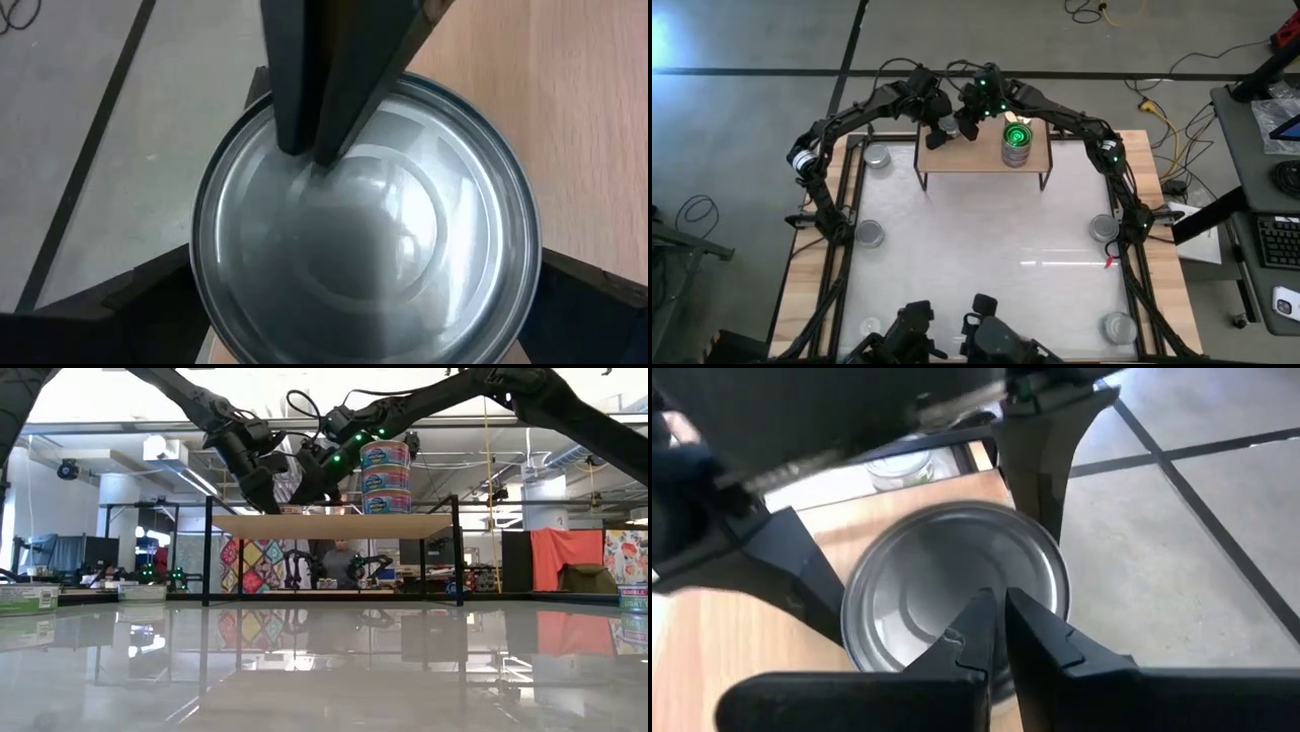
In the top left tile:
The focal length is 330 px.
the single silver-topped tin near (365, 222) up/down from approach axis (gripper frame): Up 19 millimetres
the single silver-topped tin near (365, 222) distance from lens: 81 millimetres
